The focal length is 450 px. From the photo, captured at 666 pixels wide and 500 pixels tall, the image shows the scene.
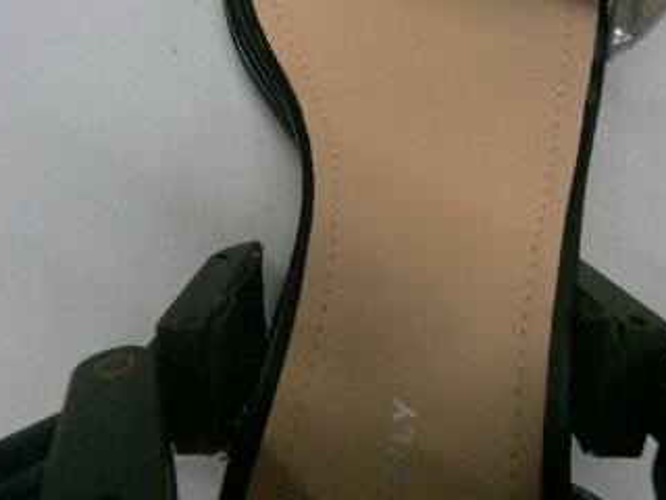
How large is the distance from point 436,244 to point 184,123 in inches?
2.93

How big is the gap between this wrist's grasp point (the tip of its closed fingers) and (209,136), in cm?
5.7

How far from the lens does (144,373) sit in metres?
0.062

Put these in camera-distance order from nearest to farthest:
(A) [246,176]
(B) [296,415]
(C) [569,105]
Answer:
(B) [296,415] → (C) [569,105] → (A) [246,176]

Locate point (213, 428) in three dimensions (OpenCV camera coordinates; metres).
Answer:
(-0.018, 0.027, 0.069)

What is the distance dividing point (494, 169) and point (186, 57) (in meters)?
0.082

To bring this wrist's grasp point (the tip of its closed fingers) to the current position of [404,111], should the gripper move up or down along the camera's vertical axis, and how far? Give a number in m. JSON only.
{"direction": "up", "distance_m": 0.034}

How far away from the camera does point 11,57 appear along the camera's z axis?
0.120 m

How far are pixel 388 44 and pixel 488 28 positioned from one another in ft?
0.067

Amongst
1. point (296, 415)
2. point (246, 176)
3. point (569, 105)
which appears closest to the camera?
point (296, 415)

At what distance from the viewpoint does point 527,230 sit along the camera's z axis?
0.073m

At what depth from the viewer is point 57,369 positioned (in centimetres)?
12.0

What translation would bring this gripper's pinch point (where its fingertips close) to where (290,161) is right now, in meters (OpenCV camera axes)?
(-0.024, -0.029, 0.002)

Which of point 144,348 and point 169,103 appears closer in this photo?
point 144,348

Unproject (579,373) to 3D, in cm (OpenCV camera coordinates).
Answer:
(4.0, 2.0, 7.2)

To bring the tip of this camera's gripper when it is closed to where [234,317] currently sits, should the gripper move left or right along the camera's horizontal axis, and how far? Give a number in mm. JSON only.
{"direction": "left", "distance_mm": 30}

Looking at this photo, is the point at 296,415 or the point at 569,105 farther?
the point at 569,105

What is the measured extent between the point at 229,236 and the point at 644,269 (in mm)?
102

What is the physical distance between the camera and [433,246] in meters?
0.077

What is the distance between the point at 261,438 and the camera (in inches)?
2.50

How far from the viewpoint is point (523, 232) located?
7.3cm

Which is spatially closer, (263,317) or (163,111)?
(263,317)

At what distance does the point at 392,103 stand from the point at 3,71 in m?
0.104

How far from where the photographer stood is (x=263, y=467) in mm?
62

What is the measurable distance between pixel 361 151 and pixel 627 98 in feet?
0.231

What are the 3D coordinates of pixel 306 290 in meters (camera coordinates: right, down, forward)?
(-0.004, 0.007, 0.078)

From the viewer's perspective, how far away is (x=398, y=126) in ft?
0.288
